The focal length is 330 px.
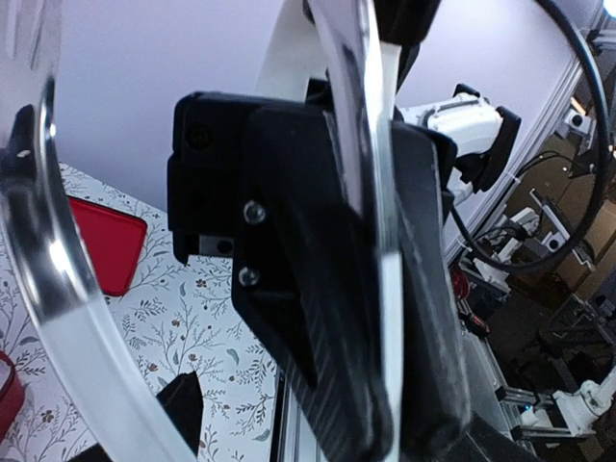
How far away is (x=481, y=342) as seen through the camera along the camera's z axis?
766 millimetres

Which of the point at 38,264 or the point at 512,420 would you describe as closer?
the point at 38,264

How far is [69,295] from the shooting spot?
43 millimetres

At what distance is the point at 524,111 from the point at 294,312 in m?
0.686

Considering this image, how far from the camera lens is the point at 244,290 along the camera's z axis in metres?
0.095

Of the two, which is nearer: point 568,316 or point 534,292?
point 568,316

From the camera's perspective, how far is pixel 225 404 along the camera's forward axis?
1.134 ft

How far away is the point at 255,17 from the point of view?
48.4 centimetres

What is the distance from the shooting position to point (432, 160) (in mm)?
77

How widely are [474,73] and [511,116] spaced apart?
26.2cm

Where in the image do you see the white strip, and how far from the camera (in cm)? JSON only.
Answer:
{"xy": [389, 318], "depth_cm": 4.6}

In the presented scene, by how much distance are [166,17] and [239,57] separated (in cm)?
16.6

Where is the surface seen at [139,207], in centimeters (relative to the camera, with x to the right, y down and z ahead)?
(-31.6, -3.6, 57.1)

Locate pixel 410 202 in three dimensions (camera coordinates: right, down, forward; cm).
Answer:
(2.1, -0.5, 6.4)

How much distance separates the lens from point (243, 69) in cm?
52.6

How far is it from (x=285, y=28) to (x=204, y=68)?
513 millimetres

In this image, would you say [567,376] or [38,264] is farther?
[567,376]

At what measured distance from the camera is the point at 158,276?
18.22 inches
